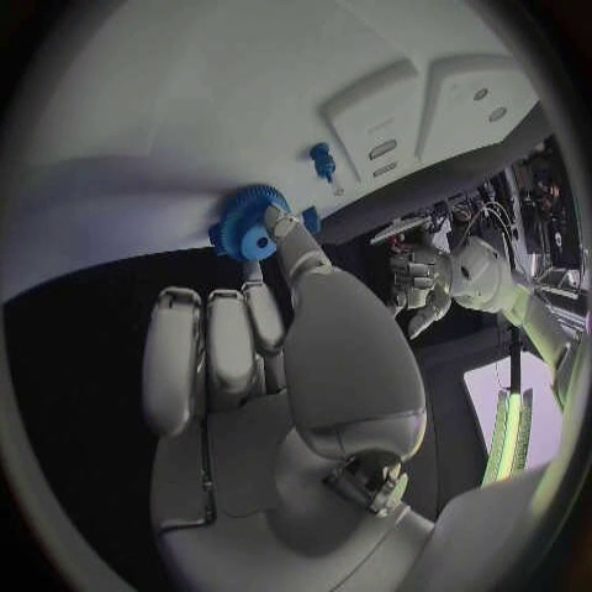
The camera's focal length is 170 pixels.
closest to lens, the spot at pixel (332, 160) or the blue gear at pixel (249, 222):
the spot at pixel (332, 160)
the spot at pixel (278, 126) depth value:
2.7 in
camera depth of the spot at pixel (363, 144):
3.5 in
